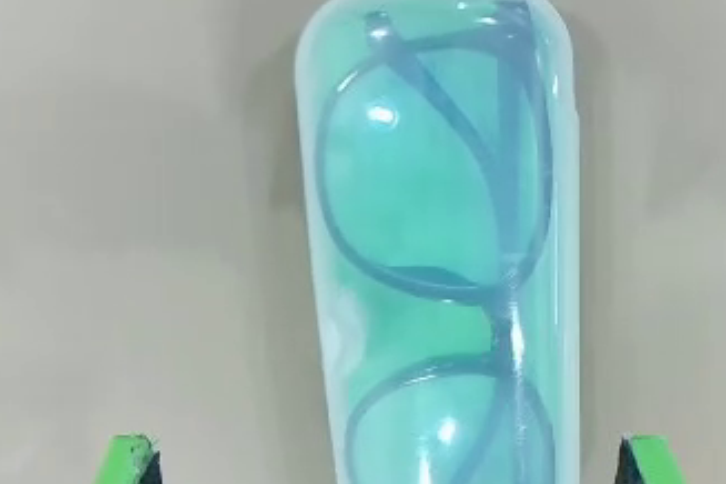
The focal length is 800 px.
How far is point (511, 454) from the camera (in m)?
0.186
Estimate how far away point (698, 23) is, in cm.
19.1
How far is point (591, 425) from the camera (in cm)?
21.9
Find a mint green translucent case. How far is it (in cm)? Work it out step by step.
Pixel: (442, 303)
Edges: (318, 313), (577, 294)
Span in pixels = √((577 - 318)² + (313 - 294)²) = 260 px
Physical span ≈ 6.1 cm
Distance = focal length · physical span / span in pixels = 800 · 6.1 / 260 = 18.8 cm
